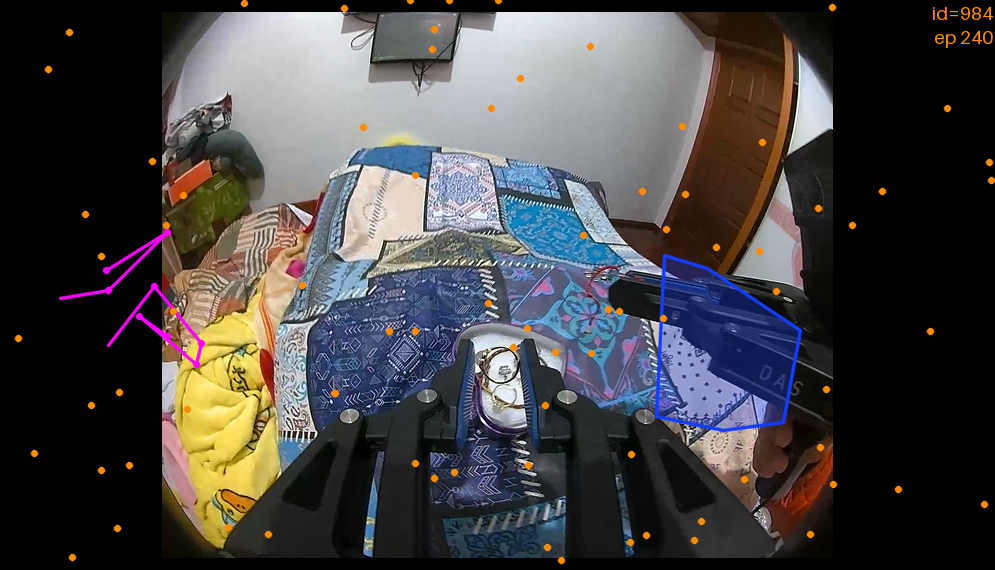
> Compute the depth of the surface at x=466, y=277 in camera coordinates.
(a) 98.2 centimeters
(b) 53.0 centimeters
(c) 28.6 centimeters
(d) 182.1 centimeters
(c) 28.6 centimeters
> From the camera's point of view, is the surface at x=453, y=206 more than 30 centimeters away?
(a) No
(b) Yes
(b) Yes
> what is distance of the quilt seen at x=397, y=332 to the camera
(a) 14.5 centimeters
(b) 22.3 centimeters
(b) 22.3 centimeters
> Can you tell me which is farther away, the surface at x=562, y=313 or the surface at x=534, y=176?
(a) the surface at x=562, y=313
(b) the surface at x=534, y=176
(b) the surface at x=534, y=176
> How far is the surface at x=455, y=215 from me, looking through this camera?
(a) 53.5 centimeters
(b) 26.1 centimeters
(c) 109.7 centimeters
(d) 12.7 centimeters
(a) 53.5 centimeters
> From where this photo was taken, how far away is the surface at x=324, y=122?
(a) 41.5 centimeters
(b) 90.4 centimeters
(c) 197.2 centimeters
(b) 90.4 centimeters
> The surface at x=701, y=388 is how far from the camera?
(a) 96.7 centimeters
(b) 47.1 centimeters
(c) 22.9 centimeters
(c) 22.9 centimeters
